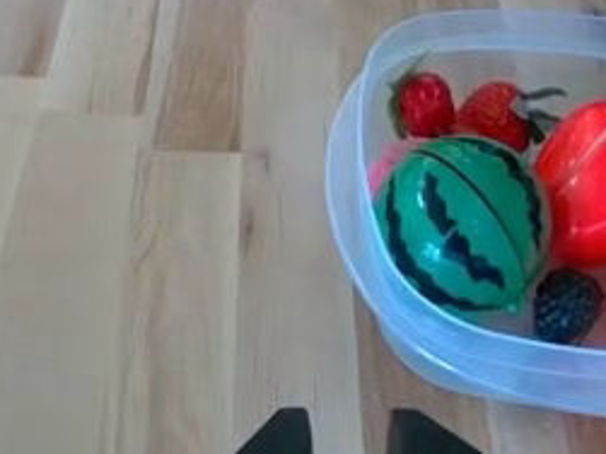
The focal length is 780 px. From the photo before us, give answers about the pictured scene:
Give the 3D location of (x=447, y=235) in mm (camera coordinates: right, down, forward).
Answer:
(43, 3, 235)

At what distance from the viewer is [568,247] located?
0.878 ft

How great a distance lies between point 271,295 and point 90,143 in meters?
0.109

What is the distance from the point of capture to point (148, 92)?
1.182 feet

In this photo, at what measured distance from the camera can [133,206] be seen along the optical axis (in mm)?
316

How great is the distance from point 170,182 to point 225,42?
0.312 feet

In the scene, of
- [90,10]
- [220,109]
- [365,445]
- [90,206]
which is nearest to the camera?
[365,445]

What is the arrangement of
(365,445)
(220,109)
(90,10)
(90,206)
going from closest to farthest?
(365,445)
(90,206)
(220,109)
(90,10)

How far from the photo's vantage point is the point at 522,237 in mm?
238

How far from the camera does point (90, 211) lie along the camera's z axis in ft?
1.026

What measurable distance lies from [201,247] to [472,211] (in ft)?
0.374

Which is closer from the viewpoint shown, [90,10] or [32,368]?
[32,368]

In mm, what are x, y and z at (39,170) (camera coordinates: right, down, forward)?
(-109, -23, 325)

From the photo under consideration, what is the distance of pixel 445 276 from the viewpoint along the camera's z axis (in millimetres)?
237

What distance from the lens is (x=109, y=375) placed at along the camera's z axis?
266mm

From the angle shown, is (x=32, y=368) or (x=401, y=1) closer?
(x=32, y=368)

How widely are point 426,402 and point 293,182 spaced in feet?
0.365

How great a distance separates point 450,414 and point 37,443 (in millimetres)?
139

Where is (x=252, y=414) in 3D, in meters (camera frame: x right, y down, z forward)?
(-0.017, 0.064, 0.260)

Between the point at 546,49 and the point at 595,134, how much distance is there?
0.140m

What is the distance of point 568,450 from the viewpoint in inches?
10.20

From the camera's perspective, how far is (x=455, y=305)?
247mm
